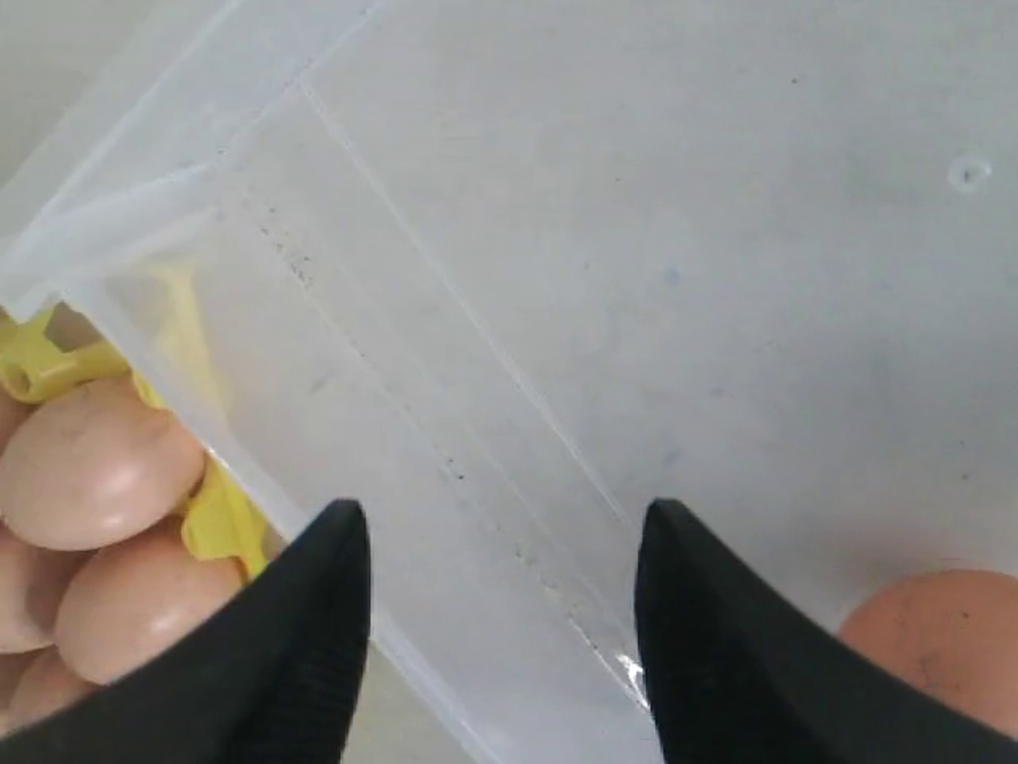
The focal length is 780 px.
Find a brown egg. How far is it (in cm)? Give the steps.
Position in the image: (101, 465)
Endpoints: (34, 414), (147, 528)
Size in pixels = sqrt((147 - 34)**2 + (528 - 414)**2) = 161 px
True size ~ 4.5 cm
Depth = focal length * true size / size in pixels = 780 * 4.5 / 161 = 21.8 cm
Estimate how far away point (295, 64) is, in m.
0.21
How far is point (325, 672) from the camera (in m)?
0.10
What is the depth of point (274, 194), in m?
0.23
